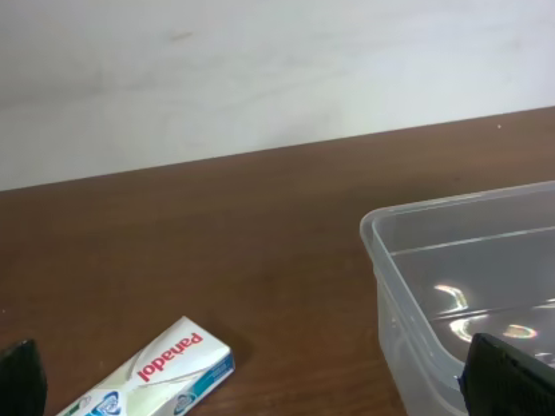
**Tell me whether the box at (143, 379) is closer to the camera than the point at (34, 18).**
Yes.

**Judge whether the point at (225, 75) lies more than 70 cm away from the camera.**
No.

**If I drew a straight line from the point at (329, 96) to the point at (225, 75), how long would it be, in cm?**
Approximately 14.5 cm.

**Tell me how far into the scene the point at (329, 96) sits, measured from the camera. (Unit: cm)**
Approximately 60.0 cm.

**What is the depth value of the point at (134, 413), in cm?**
Approximately 24.3 cm.

**So how far away from us is the point at (304, 100) in this picture, in cm?**
Approximately 59.8 cm.

**Where along the depth axis is the point at (316, 328), counting from the camera, in cm?**
Approximately 32.5 cm.

**Is distance camera to the point at (154, 179) smaller than 81 cm?**
Yes.

